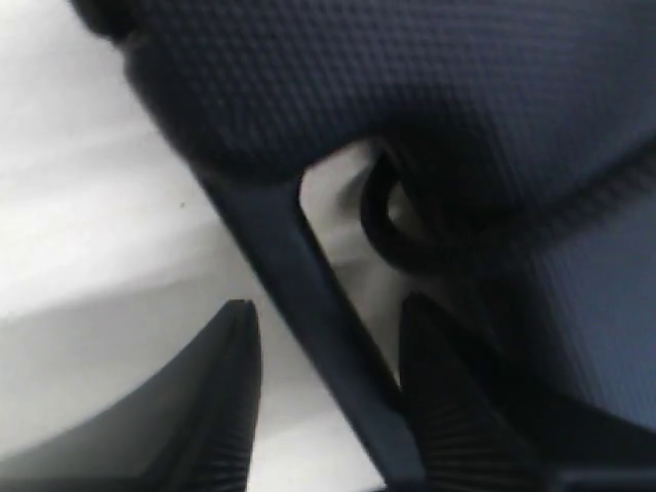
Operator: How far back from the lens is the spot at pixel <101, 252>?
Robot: 13 cm.
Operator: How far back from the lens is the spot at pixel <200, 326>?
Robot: 14 cm.
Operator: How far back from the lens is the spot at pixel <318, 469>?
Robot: 16 cm.
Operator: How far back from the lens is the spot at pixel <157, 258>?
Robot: 13 cm.
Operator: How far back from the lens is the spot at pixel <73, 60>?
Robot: 12 cm.
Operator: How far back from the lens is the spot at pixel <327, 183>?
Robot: 14 cm.
